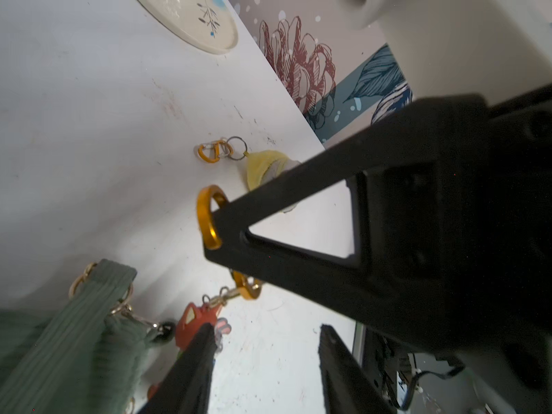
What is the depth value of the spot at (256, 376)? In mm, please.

Somewhere near 205 millimeters.

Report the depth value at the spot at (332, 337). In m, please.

Around 0.086 meters.

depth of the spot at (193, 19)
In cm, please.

33.6 centimeters, roughly.

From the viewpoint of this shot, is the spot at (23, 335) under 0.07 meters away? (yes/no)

No

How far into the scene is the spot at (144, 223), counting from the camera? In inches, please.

Around 7.3 inches.

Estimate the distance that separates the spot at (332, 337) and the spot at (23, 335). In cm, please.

13.2 centimeters

